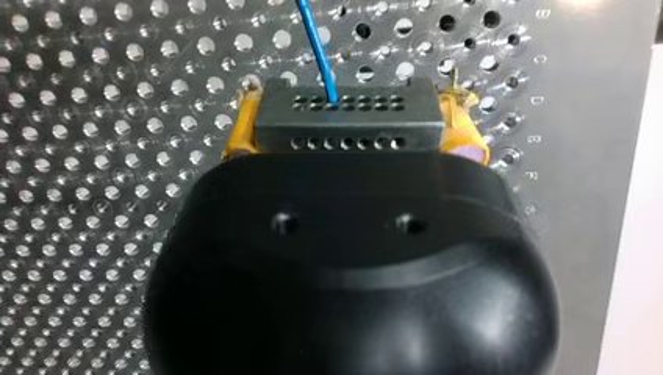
**Question:** Which lies at a shorter distance from the camera: the connector @ (349, 117) or pixel (94, 310)?
**Answer:** the connector @ (349, 117)

**Question:** Camera distance of pixel (637, 353)?
**Answer:** approx. 30.5 centimetres

**Question:** Which one is more distant from the lens: pixel (491, 260) or pixel (53, 202)?
**Answer:** pixel (53, 202)

**Question:** Depth estimate for pixel (565, 67), please.
**Answer:** approx. 22.6 centimetres

**Question:** please estimate depth for pixel (85, 308)
**Answer:** approx. 33.7 centimetres

**Question:** Is pixel (285, 189) more distant from the camera than 5 centimetres?
**Answer:** yes

